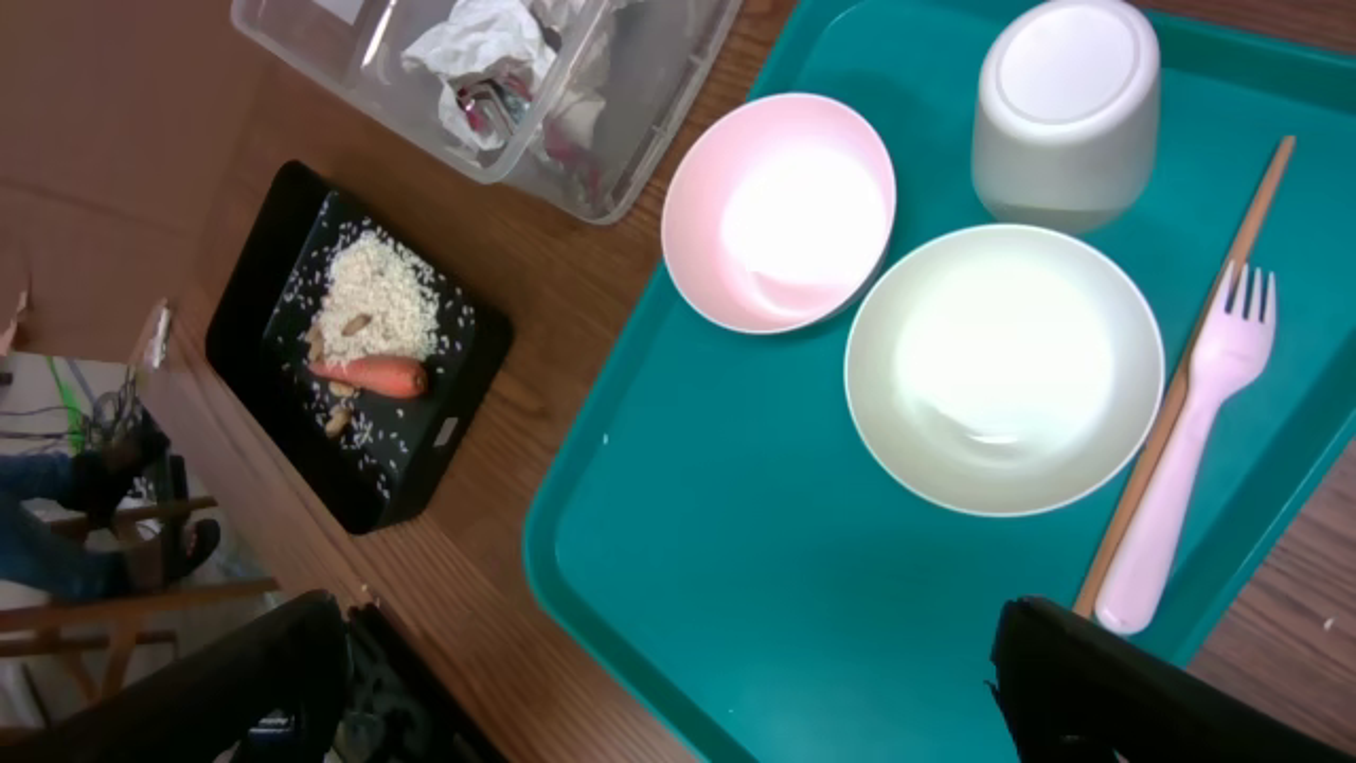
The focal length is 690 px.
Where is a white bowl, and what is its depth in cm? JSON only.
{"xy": [1003, 371], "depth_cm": 31.1}
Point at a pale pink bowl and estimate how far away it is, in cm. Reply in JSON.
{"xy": [778, 213], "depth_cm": 37.1}
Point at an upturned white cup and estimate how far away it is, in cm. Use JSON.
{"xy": [1068, 107], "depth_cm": 24.3}
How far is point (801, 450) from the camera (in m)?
0.361
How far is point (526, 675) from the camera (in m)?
0.433
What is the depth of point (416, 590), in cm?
48.4
